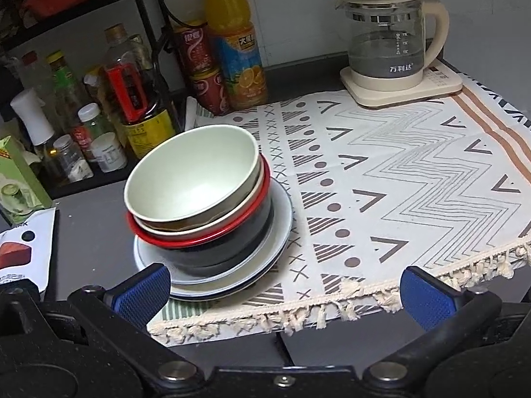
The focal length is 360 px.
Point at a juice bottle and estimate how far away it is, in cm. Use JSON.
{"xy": [226, 8], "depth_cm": 56.3}
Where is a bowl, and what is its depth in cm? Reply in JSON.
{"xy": [197, 175], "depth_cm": 42.2}
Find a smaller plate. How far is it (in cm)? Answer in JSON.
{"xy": [186, 286], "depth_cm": 35.7}
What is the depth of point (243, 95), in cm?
66.8
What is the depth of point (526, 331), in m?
0.064
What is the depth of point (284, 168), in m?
0.534
